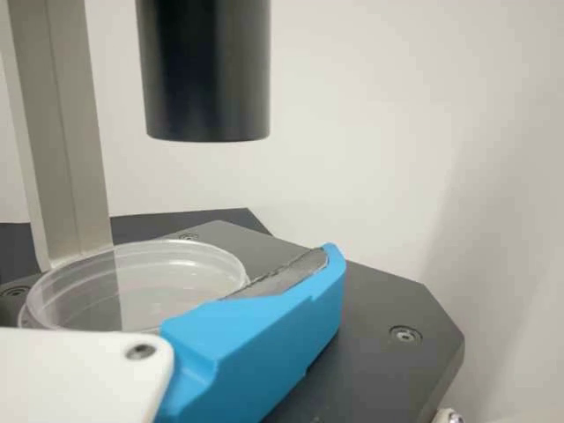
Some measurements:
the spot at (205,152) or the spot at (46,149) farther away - The spot at (205,152)
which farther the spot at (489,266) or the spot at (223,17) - The spot at (489,266)
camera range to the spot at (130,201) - 771 millimeters
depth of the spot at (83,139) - 227 millimeters
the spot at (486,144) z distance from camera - 316 millimeters
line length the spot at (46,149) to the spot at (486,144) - 314 millimeters
